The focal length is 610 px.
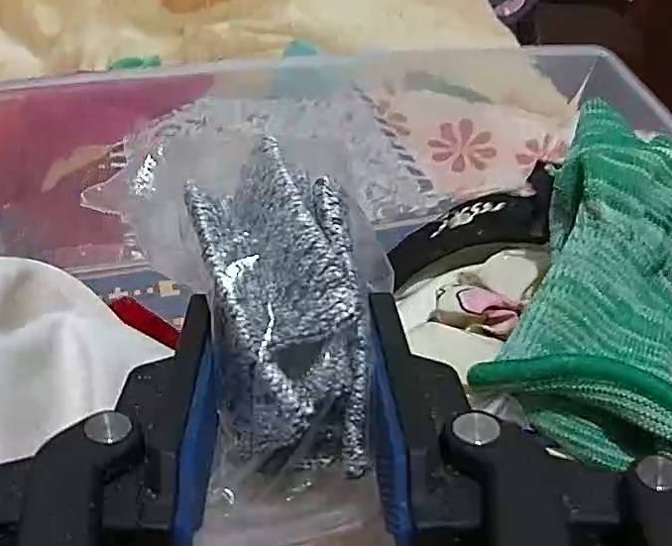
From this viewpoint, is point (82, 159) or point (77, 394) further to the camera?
point (82, 159)

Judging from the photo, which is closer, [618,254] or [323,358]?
[323,358]

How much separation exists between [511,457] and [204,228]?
2.82 inches

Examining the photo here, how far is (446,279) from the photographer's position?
0.655 ft

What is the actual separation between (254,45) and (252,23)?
2.17 inches

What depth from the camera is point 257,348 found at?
10.9 cm

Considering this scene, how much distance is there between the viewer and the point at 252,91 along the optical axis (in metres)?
0.181

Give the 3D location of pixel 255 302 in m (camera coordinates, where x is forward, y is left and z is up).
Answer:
(0.112, 0.015, -0.006)

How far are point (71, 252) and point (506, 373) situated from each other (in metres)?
0.153

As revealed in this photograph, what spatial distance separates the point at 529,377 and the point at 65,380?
9.7 centimetres

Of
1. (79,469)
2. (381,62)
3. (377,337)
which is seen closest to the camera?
(79,469)

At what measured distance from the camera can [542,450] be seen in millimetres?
77

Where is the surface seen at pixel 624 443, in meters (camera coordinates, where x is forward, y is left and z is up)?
(0.121, -0.063, -0.040)

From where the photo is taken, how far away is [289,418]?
0.343ft

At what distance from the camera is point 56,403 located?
0.380ft

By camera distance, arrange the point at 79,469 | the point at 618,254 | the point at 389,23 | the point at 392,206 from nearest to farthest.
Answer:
the point at 79,469, the point at 618,254, the point at 392,206, the point at 389,23

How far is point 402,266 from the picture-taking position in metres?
0.203

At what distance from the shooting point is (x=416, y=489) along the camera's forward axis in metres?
0.076

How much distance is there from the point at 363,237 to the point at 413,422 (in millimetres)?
42

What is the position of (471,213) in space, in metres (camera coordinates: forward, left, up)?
(0.213, -0.048, 0.020)

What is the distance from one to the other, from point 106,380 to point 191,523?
56mm

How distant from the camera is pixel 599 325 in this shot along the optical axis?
0.434 ft

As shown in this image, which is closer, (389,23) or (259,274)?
(259,274)
